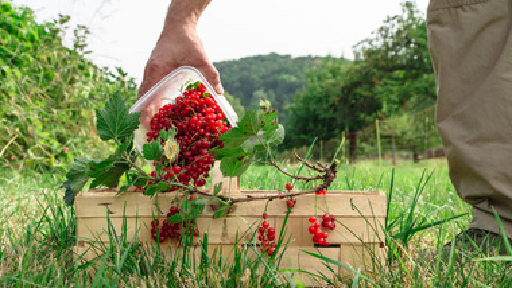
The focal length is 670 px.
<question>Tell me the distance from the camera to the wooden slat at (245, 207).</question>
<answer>81.8 cm.</answer>
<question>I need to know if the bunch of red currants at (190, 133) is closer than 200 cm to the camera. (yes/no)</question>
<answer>Yes.</answer>
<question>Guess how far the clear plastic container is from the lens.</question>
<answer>91.1 cm.</answer>
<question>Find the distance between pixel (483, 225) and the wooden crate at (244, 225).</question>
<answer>32.0 cm.</answer>
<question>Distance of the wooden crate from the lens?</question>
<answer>81.8 cm.</answer>
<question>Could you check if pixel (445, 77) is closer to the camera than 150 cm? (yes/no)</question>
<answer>Yes.</answer>
